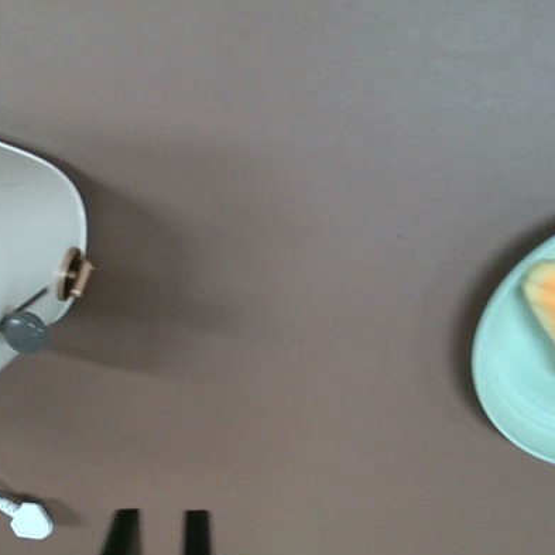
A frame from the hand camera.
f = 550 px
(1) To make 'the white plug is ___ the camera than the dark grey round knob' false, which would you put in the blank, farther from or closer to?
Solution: closer to
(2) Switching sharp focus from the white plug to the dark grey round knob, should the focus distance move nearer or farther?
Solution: nearer
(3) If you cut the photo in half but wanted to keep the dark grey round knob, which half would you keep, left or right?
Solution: left
